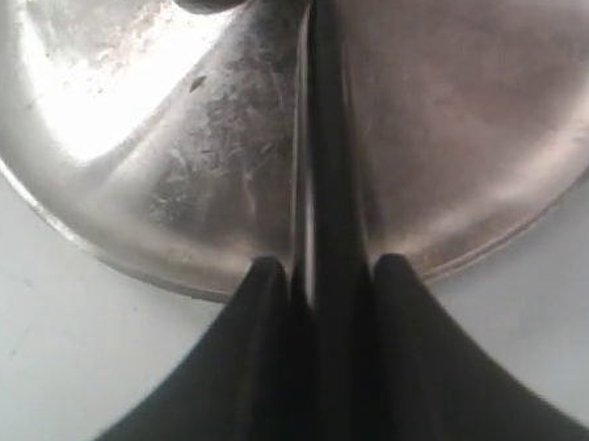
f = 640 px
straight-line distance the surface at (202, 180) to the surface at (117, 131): 3.8 centimetres.
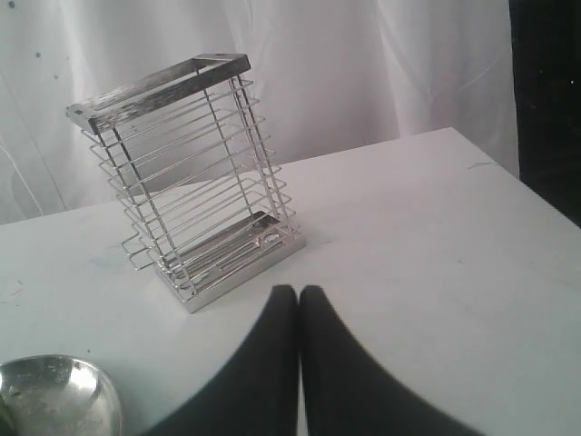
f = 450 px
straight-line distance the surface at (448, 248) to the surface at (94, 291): 39.7 centimetres.
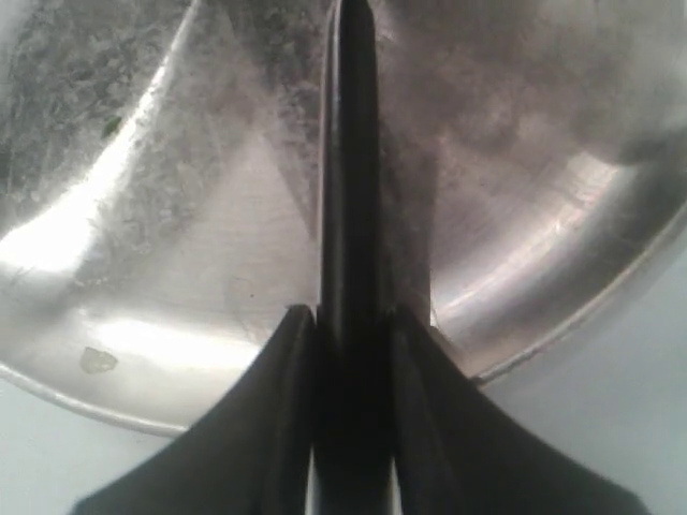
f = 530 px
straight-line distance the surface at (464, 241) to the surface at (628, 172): 4.3 centimetres.
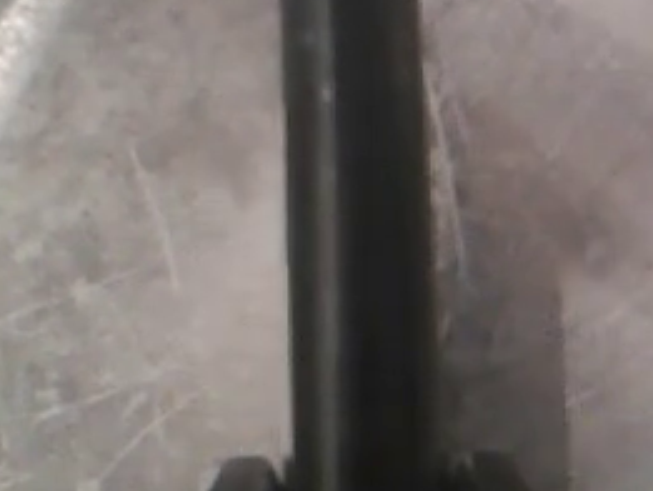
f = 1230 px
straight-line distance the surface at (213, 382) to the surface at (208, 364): 0.2 centimetres.
